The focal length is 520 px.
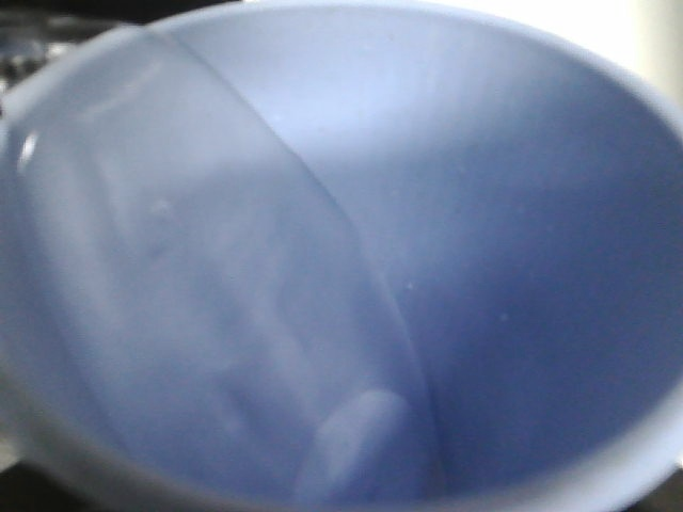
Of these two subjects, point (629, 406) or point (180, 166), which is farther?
point (180, 166)

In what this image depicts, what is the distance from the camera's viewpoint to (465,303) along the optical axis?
5.99 inches

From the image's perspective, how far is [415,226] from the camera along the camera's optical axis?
6.03 inches

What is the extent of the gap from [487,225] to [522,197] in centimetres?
1.2

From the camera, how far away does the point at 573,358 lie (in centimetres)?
12.4

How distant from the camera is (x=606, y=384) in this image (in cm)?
10.7

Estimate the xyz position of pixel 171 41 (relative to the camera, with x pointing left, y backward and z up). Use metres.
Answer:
(0.043, -0.129, 0.050)

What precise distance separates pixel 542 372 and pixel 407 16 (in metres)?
0.095

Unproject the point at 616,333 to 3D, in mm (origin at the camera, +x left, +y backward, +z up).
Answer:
(-59, -115, -19)

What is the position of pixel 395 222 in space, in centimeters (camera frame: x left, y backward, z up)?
(-1.5, -15.3, 0.7)

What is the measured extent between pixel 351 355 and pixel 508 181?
66 millimetres

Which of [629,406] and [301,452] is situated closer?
[629,406]

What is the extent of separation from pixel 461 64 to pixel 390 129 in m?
0.025

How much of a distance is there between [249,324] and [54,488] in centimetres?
6.9

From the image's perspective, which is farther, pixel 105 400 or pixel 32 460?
pixel 105 400

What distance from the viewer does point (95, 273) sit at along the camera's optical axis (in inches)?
4.76

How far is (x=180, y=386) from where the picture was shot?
0.125 metres

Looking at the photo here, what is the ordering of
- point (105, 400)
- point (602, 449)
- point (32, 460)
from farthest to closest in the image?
point (105, 400) > point (602, 449) > point (32, 460)

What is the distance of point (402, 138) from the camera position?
145mm

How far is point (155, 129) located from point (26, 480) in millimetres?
85

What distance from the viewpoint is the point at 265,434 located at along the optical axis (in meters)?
0.134

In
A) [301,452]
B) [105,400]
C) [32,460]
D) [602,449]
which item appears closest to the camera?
[32,460]

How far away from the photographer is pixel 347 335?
0.491 feet
